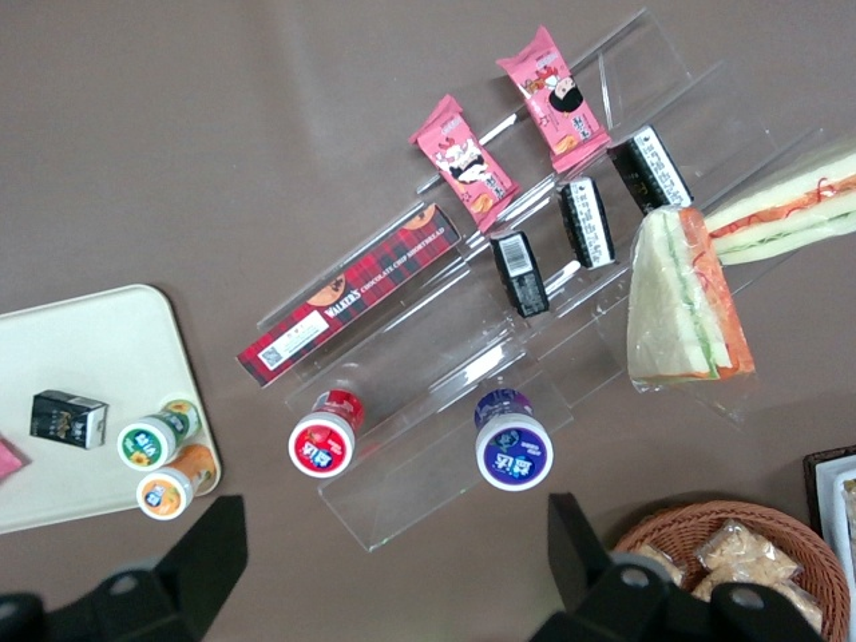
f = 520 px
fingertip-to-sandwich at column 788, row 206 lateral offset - Right: 26 cm
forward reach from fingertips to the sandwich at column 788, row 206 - 23 cm
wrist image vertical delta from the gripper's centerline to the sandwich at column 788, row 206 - Up: 11 cm
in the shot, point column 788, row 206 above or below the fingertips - Above
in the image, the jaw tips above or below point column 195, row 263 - Below
